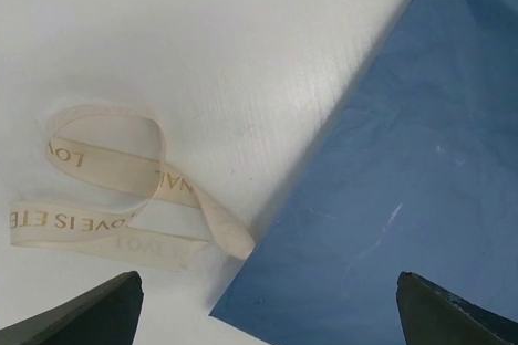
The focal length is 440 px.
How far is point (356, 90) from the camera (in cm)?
27.2
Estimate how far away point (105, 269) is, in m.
0.304
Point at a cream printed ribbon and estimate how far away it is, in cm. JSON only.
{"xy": [40, 225], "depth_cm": 25.9}
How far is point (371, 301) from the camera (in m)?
0.311
